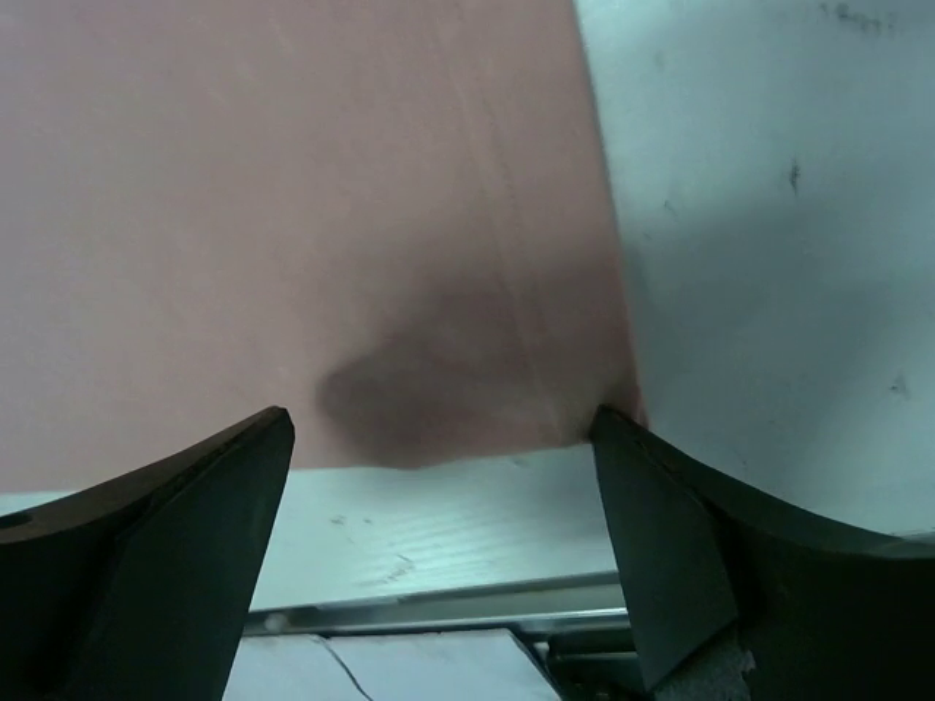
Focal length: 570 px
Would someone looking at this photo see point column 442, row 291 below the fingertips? No
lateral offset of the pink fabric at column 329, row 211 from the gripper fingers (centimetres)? Left: 2.6 centimetres
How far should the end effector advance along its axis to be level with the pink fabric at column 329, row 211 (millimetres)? 28 millimetres
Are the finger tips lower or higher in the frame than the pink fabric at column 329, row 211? Lower
